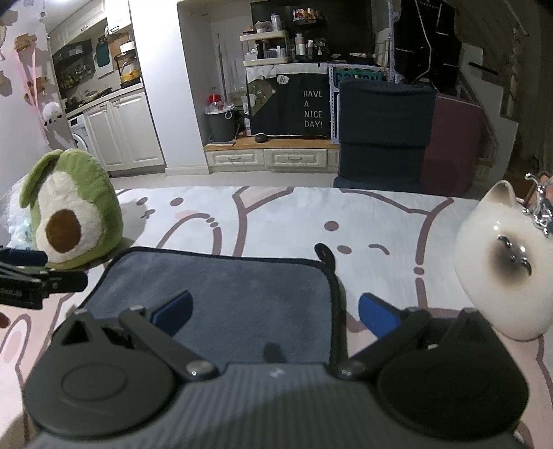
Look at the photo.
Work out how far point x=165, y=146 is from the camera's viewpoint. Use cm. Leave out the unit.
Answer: 199.6
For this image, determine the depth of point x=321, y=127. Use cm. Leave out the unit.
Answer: 175.4
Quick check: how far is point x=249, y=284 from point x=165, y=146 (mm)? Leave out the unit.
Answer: 2126
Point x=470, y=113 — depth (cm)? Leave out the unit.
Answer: 112.0
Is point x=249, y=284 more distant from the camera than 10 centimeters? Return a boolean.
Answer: true
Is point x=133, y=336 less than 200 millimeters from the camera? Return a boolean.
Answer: true
